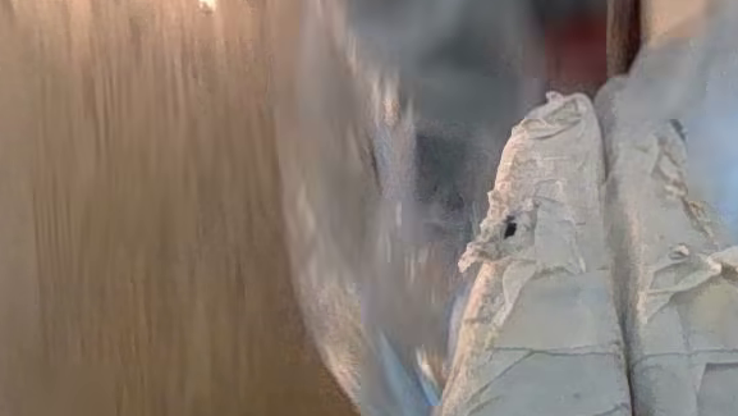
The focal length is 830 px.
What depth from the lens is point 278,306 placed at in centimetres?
73.2

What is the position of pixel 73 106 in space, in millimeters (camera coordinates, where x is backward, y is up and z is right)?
(-768, 88, -248)

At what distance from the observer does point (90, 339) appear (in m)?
0.825

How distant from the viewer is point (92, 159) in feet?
2.537

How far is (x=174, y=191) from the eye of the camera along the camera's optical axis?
29.40 inches

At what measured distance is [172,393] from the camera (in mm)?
802

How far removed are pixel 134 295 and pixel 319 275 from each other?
0.190 meters

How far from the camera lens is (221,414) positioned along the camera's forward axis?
0.785m

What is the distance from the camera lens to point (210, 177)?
72.9cm

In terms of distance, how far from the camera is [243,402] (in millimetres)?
772

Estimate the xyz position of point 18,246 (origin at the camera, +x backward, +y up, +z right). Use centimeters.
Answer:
(-83.0, -3.3, -31.3)

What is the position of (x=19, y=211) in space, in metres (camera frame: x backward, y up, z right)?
(-0.819, -0.002, -0.308)

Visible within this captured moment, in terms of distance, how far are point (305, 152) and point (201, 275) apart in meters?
0.159

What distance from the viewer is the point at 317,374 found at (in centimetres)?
73.1
